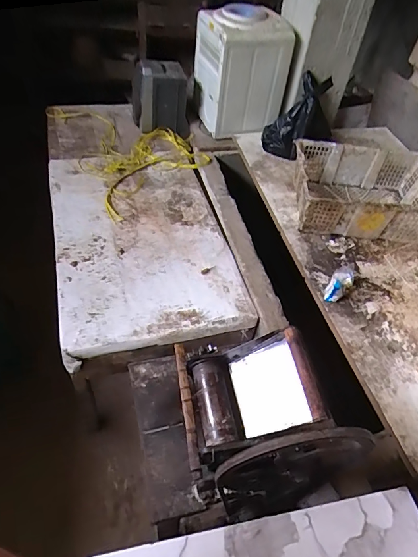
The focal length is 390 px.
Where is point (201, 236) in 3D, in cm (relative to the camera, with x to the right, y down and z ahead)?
(-2.6, -14.5, 134.5)

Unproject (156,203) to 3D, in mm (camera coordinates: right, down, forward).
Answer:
(-192, -277, 1445)

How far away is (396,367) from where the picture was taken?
3.355ft

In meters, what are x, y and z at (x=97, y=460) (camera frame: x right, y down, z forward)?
(-0.389, 0.638, 1.381)

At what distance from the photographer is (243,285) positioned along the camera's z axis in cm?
121.9

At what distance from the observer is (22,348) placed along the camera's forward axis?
1342 millimetres

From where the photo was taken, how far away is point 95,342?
1.03 m

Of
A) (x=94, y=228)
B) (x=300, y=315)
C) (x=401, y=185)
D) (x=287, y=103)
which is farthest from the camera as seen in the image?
(x=287, y=103)

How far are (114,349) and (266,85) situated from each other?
118.3 centimetres

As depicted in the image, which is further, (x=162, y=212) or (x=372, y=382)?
(x=162, y=212)

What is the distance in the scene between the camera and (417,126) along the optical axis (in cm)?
168.7

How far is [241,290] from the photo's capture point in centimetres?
120.2

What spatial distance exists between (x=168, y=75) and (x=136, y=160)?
435 millimetres

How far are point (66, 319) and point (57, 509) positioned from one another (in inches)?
27.50

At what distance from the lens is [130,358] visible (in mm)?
1081

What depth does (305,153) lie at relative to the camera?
146.1 centimetres

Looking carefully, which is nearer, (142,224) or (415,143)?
(142,224)

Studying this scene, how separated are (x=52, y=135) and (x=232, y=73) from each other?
2.567 ft

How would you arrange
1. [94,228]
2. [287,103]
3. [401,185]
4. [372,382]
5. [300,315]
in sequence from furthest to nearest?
1. [287,103]
2. [401,185]
3. [94,228]
4. [300,315]
5. [372,382]

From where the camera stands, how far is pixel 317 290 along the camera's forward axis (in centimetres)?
118.1

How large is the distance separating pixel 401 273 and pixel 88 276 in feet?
3.19

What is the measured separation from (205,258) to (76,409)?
0.75 m

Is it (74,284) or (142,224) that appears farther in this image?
(142,224)
